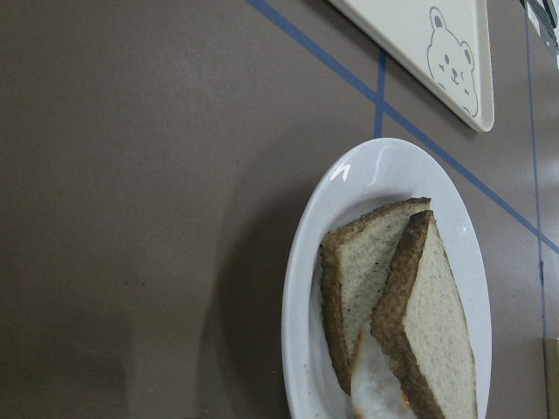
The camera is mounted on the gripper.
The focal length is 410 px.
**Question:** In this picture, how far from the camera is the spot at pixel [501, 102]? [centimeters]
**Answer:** 51.8cm

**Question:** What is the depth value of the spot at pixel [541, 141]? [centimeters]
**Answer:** 62.3cm

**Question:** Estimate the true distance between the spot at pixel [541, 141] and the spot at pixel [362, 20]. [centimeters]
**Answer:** 47.3cm

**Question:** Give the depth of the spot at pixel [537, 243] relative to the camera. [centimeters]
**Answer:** 54.5cm

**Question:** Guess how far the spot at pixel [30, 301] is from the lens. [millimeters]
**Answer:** 148mm

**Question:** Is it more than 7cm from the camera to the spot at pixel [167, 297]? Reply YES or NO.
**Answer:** YES

